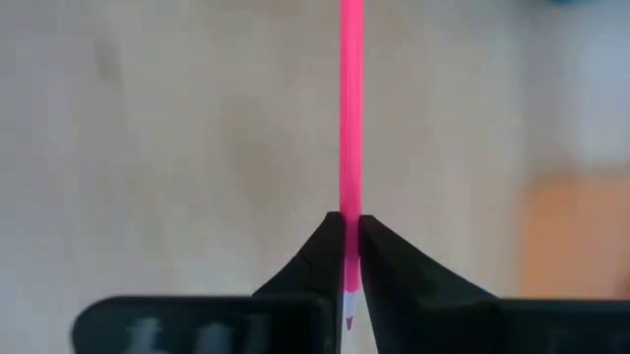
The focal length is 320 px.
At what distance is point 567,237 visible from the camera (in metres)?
0.239

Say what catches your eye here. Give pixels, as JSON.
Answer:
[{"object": "thin pink pencil", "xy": [351, 118]}]

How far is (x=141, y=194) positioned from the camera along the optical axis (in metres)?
0.165

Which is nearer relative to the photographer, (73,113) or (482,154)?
(73,113)

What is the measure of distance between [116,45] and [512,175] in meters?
0.251

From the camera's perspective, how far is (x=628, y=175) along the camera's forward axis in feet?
0.809

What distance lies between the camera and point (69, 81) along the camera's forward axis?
15.1 cm

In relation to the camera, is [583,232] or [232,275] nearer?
[232,275]

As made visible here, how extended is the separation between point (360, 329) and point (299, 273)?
16.3 cm

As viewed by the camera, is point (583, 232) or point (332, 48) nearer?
point (332, 48)

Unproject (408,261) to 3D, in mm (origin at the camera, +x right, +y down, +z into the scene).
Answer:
(22, 19, 72)

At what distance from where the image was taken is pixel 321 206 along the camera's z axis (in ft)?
0.620

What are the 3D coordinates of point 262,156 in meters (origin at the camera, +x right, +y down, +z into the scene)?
(-0.028, -0.011, 0.177)

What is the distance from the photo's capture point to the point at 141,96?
0.523 ft

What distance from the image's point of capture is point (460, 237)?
215 mm

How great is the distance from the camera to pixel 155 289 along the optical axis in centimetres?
17.1

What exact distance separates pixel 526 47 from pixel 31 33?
28.1 cm

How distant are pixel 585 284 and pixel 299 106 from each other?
262 mm
